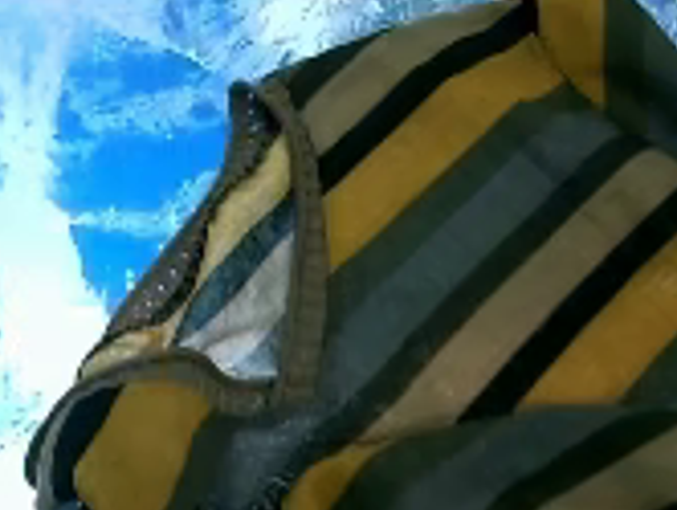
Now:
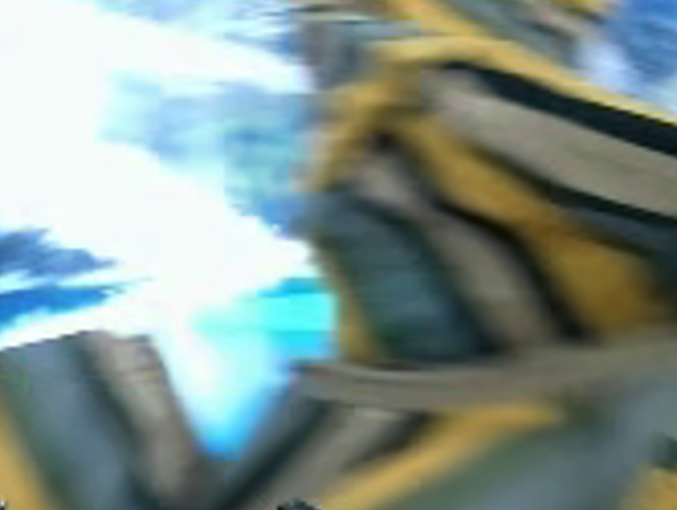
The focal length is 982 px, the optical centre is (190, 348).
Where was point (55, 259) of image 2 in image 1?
out of view
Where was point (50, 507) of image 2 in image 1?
out of view
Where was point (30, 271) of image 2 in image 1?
out of view
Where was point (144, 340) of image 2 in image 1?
out of view
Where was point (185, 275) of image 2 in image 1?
out of view
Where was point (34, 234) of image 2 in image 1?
out of view
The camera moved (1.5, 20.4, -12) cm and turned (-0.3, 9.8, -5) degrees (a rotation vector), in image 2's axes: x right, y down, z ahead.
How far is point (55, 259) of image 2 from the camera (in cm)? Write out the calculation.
Match in image 1: out of view, so can't triangulate
Depth by eye ≈ 44.8 cm
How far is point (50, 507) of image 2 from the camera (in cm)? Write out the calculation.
Match in image 1: out of view, so can't triangulate
Depth by eye ≈ 37.9 cm
